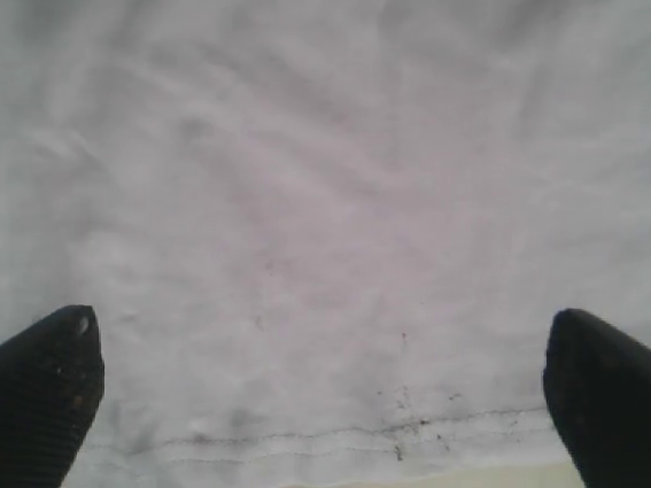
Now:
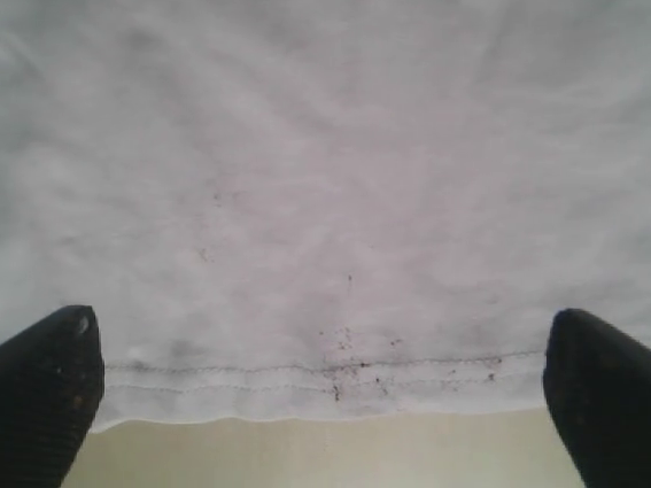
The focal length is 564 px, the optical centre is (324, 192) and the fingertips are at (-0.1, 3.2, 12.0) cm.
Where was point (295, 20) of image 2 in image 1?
[336, 97]
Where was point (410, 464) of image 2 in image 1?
out of view
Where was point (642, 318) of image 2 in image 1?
out of view
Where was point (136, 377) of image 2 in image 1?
[197, 450]
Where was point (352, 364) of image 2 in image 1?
[412, 422]
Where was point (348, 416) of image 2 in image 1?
[411, 475]
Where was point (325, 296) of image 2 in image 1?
[381, 356]
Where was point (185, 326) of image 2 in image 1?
[243, 395]
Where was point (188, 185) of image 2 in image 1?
[243, 258]
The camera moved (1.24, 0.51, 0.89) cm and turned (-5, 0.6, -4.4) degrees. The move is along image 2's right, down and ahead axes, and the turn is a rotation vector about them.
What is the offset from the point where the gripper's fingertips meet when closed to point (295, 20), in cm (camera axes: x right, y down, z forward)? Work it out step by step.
Match in image 1: (336, 97)
Lens distortion: small
Corrected for the turn = (336, 97) rotated by (5, -0.6, 4.4) degrees = (340, 47)
Parallax in x = 340 - 295 = 45 px
Pixels from centre = 340 - 324 = 16 px
Depth = (focal length * move right - pixels from centre * move ahead) / parallax = (564 * 1.24 - 16 * 0.89) / 45 = (699.36 - 14.24) / 45 = 685.12 / 45 = 15.2 cm
Right of the camera = (x - centre x) * depth / focal length = (295 - 324) * 15.2 / 564 = -0.8 cm
Down from the camera = (y - centre y) * depth / focal length = (20 - 192) * 15.2 / 564 = -4.6 cm
From the fingertips = (right, down, depth) - fingertips = (-0.8, -4.6, 15.2) - (-0.1, 3.2, 12.0) = (-0.7, -7.8, 3.2) cm
Between the fingers? no
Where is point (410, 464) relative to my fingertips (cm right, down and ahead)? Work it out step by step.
Match in image 1: out of view, so can't triangulate
Depth by eye: about 19.4 cm
Right of the camera = (x - centre x) * depth / focal length = (410 - 324) * 19.4 / 564 = 3.0 cm
Down from the camera = (y - centre y) * depth / focal length = (464 - 192) * 19.4 / 564 = 9.4 cm
From the fingertips = (right, down, depth) - fingertips = (3.0, 9.4, 19.4) - (-0.1, 3.2, 12.0) = (3.1, 6.2, 7.4) cm
Between the fingers? no
